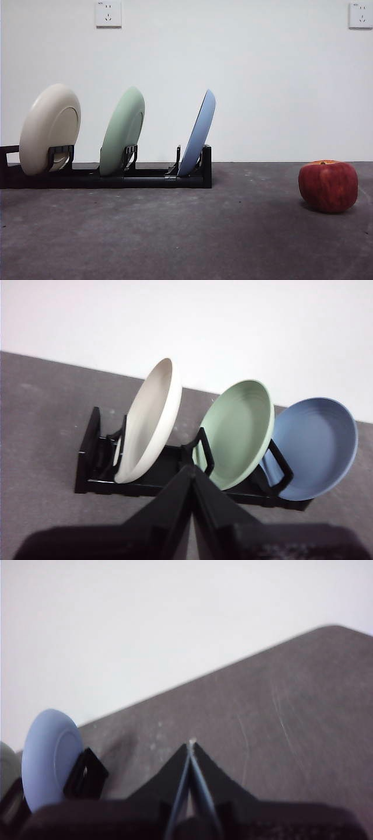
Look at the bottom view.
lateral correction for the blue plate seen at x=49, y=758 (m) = left by 0.217
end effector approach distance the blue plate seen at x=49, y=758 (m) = 0.232
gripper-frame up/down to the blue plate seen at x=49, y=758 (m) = down by 0.160
